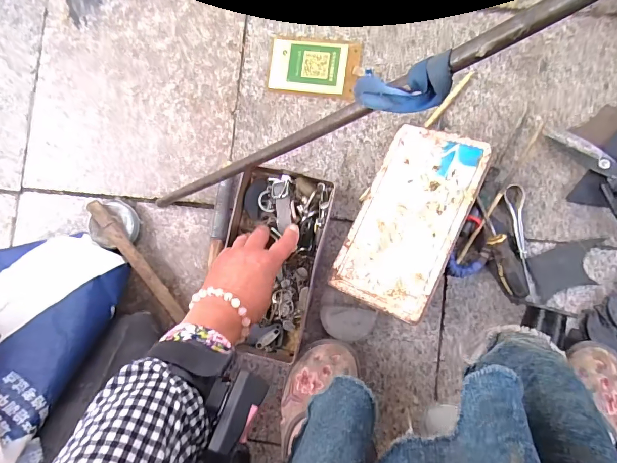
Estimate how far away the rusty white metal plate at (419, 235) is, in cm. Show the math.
Endpoints: (452, 133), (371, 307)
Real size ≈ 23.0 cm
Apparent size = √((452 - 371)² + (307 - 133)²) = 192 px
Focal length ≈ 380 px
Depth = focal length · real size / apparent size = 380 · 23.0 / 192 = 45.5 cm
